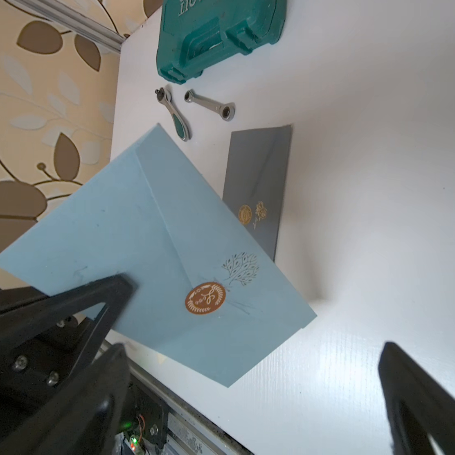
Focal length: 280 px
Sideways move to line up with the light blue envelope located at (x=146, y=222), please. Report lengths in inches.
2.5 in to the left

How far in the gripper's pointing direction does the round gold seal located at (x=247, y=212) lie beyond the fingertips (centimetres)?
about 26.2 cm

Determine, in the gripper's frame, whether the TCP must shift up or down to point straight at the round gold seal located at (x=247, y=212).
down

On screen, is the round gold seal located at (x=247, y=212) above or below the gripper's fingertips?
above

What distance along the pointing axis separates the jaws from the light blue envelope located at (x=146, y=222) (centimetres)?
about 8.0 cm

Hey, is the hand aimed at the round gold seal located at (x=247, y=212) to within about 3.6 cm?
no

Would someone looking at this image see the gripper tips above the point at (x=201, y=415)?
yes

